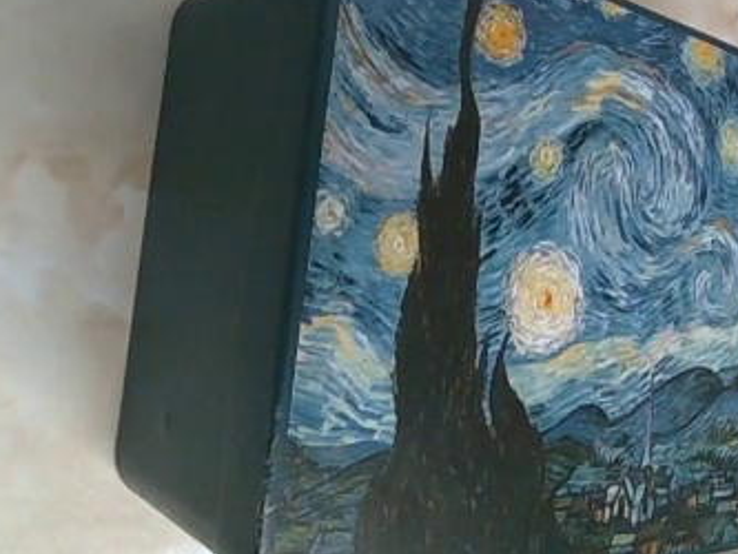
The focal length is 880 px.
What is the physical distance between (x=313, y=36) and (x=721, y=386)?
5.56 inches

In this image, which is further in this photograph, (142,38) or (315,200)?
(142,38)

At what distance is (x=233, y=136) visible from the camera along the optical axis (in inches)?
6.57

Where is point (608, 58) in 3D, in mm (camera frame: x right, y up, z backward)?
(52, 47, -185)

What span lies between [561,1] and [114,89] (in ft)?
0.336

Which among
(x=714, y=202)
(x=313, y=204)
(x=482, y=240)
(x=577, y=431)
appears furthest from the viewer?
(x=714, y=202)

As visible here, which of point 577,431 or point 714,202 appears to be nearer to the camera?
point 577,431

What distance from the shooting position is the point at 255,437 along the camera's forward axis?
0.149 metres

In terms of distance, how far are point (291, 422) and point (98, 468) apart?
0.079m

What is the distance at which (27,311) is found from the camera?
0.193m

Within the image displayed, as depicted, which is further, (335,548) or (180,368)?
(180,368)

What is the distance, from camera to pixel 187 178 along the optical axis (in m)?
0.186

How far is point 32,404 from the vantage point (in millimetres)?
196

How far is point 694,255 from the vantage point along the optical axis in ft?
0.684

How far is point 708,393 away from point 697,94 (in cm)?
7.4

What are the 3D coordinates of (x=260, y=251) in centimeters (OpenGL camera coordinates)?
(-1.9, 0.5, -15.2)

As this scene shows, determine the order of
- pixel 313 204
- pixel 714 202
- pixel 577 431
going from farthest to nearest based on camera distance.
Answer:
pixel 714 202
pixel 577 431
pixel 313 204

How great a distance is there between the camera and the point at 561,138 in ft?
0.585

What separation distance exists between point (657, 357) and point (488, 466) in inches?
2.18

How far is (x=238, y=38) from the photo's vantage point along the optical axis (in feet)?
0.558

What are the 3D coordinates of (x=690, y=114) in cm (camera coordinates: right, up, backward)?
(7.7, 3.9, -20.4)

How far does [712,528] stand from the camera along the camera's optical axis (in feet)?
0.729

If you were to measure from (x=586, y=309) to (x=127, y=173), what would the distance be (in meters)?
0.109
